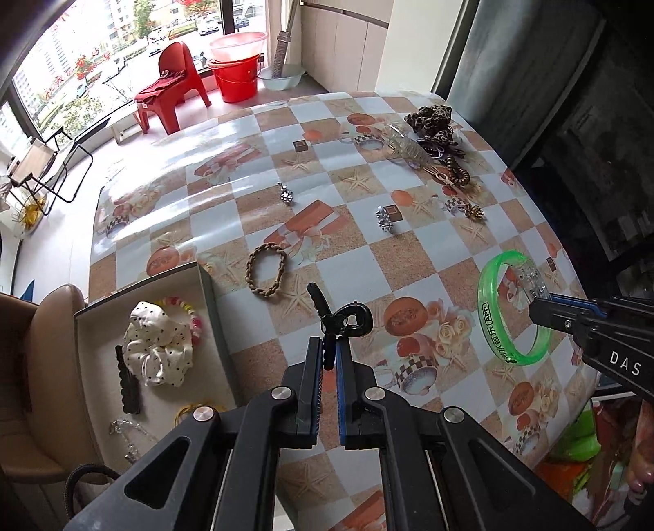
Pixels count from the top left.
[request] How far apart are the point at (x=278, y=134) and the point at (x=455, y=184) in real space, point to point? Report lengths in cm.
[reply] ~29.7 centimetres
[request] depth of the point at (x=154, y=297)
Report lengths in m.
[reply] ~0.239 metres
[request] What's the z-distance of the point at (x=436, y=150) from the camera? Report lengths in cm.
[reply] ~36.5 centimetres
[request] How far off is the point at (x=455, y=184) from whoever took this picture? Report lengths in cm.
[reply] ~34.7 centimetres
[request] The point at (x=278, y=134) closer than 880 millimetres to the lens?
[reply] Yes
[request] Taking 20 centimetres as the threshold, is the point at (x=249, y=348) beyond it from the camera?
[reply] Yes
